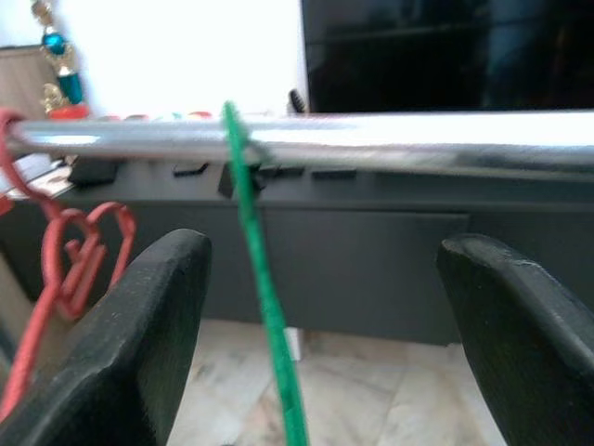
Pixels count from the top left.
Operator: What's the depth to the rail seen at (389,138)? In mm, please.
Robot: 157 mm, roughly.
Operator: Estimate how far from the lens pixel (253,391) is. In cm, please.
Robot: About 102.1 cm from the camera.
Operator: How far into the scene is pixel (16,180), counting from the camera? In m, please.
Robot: About 0.239 m from the camera.
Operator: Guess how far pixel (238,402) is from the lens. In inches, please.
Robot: About 39.1 in.
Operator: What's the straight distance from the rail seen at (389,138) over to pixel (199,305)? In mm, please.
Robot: I'd say 106 mm.
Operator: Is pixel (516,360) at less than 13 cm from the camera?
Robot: Yep.
